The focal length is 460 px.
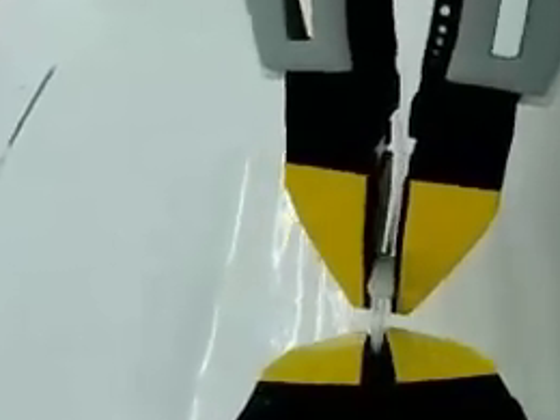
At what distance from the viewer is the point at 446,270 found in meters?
0.116

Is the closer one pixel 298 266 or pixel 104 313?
pixel 298 266

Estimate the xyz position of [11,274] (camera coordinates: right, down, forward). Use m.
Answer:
(-0.234, 0.066, 0.345)

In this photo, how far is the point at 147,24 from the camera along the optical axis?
0.465m

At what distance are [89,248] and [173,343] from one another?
0.368 ft

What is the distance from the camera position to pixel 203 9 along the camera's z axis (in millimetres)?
435

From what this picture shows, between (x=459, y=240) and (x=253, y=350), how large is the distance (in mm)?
156

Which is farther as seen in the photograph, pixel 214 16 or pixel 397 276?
pixel 214 16

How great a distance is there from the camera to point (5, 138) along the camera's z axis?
1.539 ft

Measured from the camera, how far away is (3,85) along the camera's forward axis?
1.849ft

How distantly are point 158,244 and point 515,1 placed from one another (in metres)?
0.317

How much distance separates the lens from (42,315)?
30.8 cm

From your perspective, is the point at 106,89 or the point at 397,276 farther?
the point at 106,89

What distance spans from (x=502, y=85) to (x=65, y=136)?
41.9 centimetres

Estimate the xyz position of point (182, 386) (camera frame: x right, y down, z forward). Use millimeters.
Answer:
(-58, 100, 240)

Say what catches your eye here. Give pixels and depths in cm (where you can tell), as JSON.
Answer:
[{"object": "resealable bag", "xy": [380, 313]}, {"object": "white table", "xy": [76, 248], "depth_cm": 32.6}]

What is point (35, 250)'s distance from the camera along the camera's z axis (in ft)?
1.135

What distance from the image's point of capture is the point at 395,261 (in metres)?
0.122
